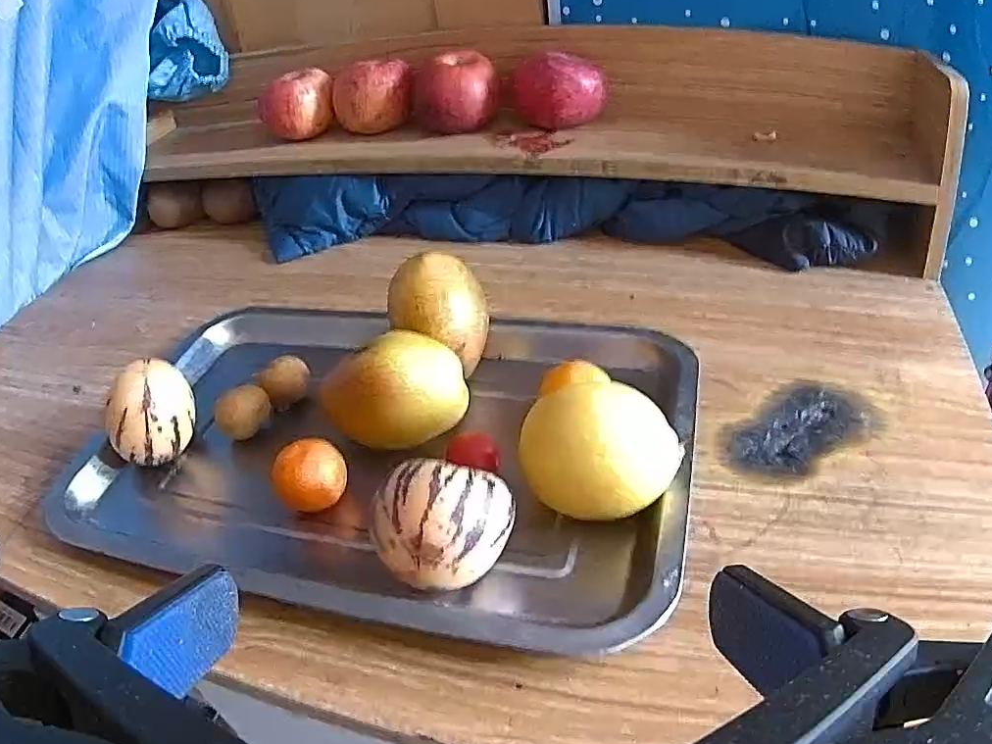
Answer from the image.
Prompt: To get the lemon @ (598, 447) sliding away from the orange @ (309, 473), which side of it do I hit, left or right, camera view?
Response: left

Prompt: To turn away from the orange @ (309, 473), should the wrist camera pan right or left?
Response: right

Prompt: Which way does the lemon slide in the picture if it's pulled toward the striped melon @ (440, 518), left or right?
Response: left

